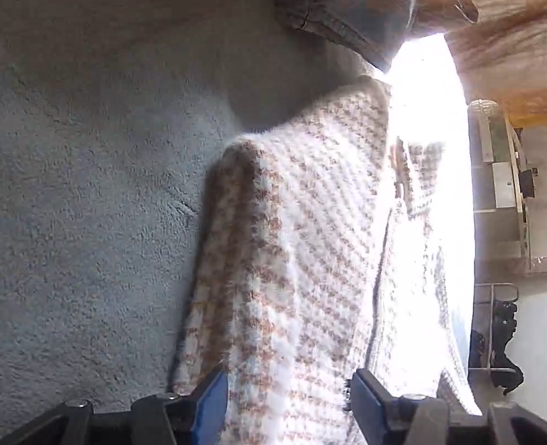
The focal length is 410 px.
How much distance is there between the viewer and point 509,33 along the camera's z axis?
180.6 cm

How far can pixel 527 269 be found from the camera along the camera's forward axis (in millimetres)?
1955

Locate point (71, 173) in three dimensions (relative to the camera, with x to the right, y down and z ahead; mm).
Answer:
(-74, -20, 142)

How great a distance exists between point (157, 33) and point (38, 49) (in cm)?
6.7

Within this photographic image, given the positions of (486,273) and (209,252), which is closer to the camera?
(209,252)

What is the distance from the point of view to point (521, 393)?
1.71m

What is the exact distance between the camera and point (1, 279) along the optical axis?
0.11 m

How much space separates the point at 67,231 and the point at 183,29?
0.12 metres

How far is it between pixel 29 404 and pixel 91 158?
0.302 ft

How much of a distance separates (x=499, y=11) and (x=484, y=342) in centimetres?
168.3

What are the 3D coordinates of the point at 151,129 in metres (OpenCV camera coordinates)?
(-0.054, -0.042, 0.178)

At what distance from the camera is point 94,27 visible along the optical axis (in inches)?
6.02

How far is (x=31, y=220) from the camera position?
0.412 ft

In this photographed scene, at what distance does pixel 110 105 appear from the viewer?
160mm

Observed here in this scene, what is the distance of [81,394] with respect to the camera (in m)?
0.13

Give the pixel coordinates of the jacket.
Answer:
(302, 246)

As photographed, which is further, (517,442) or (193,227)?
(193,227)

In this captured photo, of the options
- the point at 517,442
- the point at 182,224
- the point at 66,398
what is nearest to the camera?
the point at 517,442
